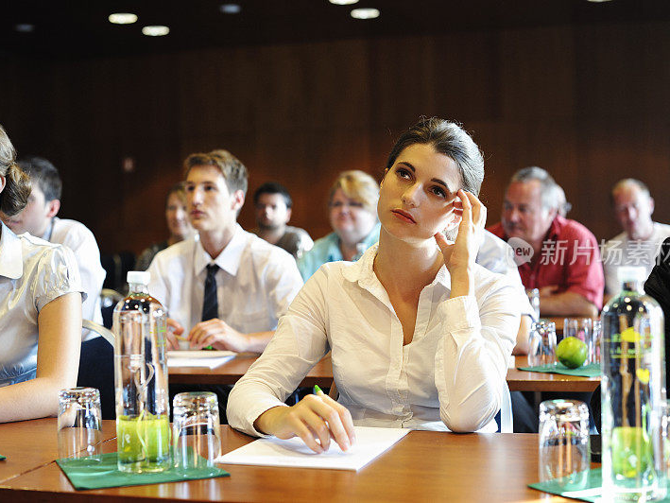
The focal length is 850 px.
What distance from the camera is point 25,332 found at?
2.22 metres

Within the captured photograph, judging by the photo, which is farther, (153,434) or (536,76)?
(536,76)

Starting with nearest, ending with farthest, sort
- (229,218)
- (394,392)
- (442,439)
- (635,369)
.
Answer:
1. (635,369)
2. (442,439)
3. (394,392)
4. (229,218)

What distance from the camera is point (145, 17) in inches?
300

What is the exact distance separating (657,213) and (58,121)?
243 inches

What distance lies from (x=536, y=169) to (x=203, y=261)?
7.71ft

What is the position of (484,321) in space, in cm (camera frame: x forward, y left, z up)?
(203, -36, -17)

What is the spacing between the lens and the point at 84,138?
9.16 meters

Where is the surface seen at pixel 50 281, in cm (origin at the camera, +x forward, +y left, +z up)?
(217, 72, -8)

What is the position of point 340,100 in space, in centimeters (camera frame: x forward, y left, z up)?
(845, -6, 150)

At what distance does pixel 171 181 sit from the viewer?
353 inches

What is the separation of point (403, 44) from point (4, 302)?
21.6ft

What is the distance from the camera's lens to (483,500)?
1.25 meters

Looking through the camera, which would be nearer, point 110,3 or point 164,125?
point 110,3

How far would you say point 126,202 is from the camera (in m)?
9.13

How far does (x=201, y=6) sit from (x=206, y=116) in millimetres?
1759

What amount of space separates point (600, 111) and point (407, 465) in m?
6.99

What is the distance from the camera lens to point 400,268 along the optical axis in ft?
7.12

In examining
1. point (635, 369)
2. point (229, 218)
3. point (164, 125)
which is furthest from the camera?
point (164, 125)

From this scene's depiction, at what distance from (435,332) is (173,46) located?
7141 millimetres

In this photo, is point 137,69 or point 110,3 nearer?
point 110,3

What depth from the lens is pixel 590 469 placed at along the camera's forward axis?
139 centimetres

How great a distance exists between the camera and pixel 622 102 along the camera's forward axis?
7.79 meters
